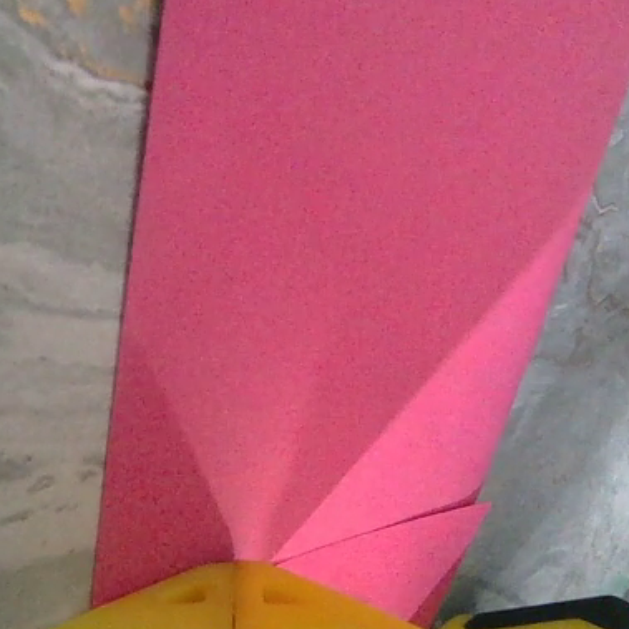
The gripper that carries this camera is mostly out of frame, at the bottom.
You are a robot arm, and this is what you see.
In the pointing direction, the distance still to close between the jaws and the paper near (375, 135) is 14 mm.
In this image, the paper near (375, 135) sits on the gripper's right.
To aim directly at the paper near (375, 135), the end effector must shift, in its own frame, up.
